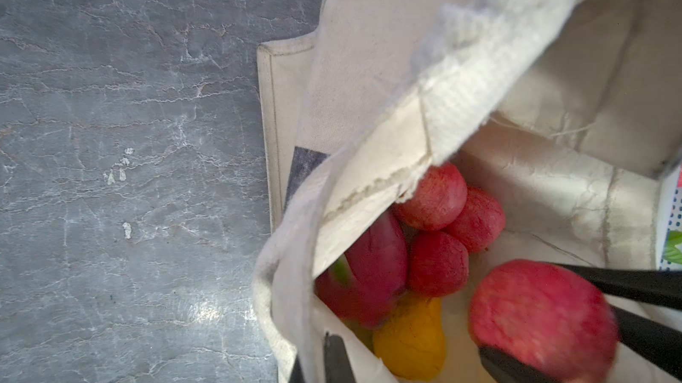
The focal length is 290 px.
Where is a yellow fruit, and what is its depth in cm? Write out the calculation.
Location: (408, 342)
Edge pixels: (373, 336), (444, 336)
Apparent size = 444 - 373 = 71 px
Physical size ≈ 6.2 cm
Depth = focal length · physical size / apparent size = 290 · 6.2 / 71 = 25.3 cm
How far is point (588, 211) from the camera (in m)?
0.24
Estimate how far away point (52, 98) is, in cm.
24.9
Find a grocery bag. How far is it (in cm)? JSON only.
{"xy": [527, 63], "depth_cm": 5.8}
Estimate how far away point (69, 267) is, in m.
0.26
